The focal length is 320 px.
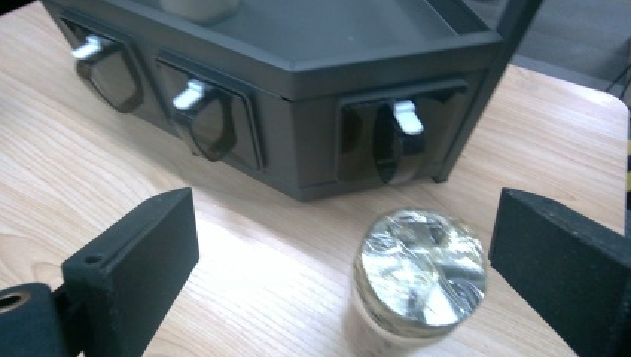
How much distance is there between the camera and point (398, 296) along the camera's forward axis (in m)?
0.12

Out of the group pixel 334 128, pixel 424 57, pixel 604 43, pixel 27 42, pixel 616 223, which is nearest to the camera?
pixel 424 57

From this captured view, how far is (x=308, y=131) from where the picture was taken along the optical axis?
0.19m

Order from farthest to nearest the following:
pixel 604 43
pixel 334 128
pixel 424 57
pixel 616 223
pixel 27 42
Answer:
1. pixel 604 43
2. pixel 27 42
3. pixel 616 223
4. pixel 334 128
5. pixel 424 57

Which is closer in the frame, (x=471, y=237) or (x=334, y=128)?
(x=471, y=237)

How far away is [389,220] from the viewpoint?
0.14 m

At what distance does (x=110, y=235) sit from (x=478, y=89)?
0.616 ft

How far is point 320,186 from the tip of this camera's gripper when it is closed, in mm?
125

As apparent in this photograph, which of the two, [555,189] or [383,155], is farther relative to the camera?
[555,189]

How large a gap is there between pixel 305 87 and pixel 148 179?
0.602 feet

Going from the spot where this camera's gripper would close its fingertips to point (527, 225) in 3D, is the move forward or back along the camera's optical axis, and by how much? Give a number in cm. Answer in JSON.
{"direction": "back", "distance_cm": 3.3}

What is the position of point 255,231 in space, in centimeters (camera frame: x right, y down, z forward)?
(-4.5, 4.0, 24.5)

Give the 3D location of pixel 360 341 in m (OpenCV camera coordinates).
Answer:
(0.026, 0.093, 0.183)

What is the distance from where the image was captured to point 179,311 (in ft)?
0.68

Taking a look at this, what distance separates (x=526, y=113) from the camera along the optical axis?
32.6 cm

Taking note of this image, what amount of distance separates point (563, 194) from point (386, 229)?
0.721 feet

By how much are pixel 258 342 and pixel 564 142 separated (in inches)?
12.58

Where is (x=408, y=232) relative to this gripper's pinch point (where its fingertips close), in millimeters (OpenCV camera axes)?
(30, 16, 21)

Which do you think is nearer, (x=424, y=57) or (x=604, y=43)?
(x=424, y=57)

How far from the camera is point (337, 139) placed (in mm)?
194

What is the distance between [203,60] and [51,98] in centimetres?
26.7

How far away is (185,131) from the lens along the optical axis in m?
0.20

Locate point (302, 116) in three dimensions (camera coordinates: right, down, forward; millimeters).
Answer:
(-7, -34, 180)

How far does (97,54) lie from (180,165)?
0.339ft

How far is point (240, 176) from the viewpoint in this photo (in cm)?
27.7

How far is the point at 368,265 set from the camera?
0.417ft

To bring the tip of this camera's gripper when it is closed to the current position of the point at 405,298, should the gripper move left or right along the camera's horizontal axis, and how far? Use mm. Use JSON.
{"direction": "right", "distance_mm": 25}
